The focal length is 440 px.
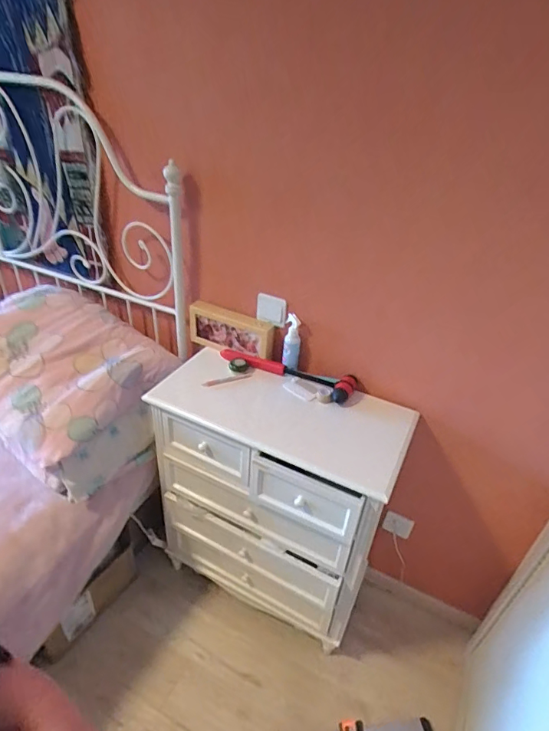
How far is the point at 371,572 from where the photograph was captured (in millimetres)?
1569

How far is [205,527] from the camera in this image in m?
1.31

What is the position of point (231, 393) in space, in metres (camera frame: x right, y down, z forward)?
(-0.115, 0.074, 1.176)

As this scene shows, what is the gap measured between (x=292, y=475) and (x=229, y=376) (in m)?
0.35

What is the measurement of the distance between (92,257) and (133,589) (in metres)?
1.11

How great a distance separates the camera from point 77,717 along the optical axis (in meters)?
0.40

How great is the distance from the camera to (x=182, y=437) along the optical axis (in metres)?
1.17

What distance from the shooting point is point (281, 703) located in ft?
4.18

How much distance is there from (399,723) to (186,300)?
1363 millimetres

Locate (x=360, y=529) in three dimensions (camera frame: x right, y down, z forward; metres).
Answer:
(0.200, 0.379, 1.027)

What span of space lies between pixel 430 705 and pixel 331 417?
92.6 centimetres

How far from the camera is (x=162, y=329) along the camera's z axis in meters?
1.41

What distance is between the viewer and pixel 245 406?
1.14m

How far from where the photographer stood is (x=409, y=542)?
55.40 inches

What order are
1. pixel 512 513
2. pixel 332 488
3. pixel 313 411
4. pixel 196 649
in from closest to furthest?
pixel 332 488 → pixel 313 411 → pixel 512 513 → pixel 196 649

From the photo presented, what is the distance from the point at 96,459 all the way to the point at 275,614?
782mm

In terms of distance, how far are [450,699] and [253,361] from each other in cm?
113.7

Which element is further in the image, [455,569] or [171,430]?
[455,569]

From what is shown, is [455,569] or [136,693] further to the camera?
[455,569]

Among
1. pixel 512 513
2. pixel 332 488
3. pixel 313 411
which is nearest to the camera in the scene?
pixel 332 488

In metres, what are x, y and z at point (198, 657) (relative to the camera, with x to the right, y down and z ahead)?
(-0.235, 0.900, 1.369)

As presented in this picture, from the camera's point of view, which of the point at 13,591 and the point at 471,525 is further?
the point at 471,525

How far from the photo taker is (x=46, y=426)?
3.663 ft
